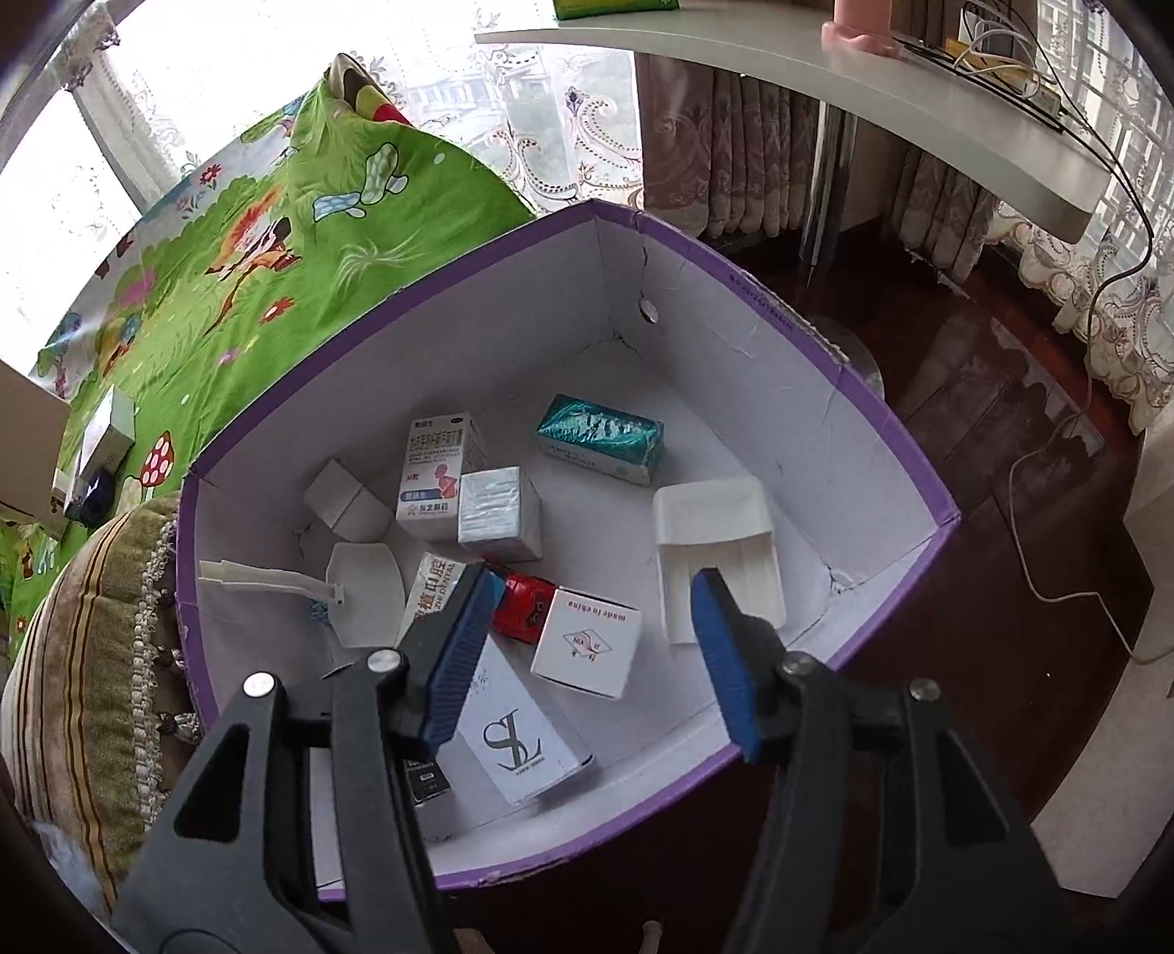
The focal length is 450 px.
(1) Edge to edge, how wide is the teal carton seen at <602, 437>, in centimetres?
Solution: About 3.8 cm.
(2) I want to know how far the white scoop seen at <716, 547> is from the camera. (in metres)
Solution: About 0.229 m.
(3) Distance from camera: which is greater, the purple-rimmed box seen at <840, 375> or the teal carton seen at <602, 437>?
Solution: The teal carton.
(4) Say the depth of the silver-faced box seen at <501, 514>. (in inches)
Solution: About 8.7 in.
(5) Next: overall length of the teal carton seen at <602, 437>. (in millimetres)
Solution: About 72 mm.
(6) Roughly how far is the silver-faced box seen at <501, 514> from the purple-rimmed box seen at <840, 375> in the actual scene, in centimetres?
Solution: About 16.8 cm.
